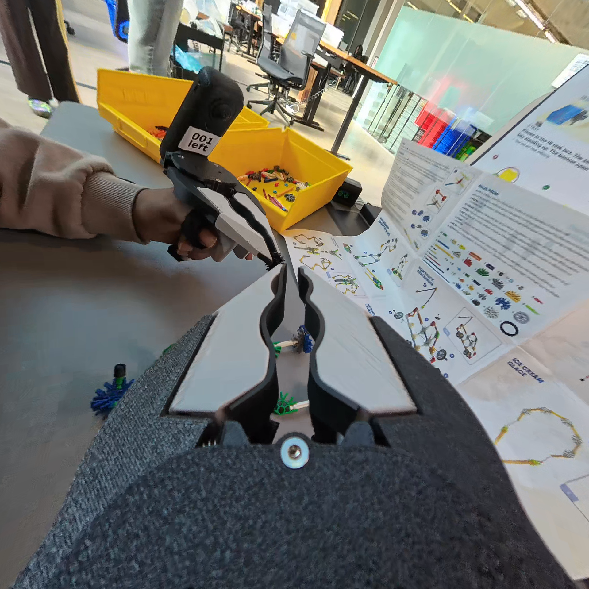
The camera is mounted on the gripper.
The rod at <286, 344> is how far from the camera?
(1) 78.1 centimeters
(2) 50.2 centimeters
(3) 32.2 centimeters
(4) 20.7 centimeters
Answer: 3
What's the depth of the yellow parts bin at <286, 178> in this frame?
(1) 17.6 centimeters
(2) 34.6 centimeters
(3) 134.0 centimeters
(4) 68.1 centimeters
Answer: 4
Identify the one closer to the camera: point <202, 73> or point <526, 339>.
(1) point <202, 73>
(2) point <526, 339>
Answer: 1
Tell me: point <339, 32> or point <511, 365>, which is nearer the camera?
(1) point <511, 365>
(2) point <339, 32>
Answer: 1
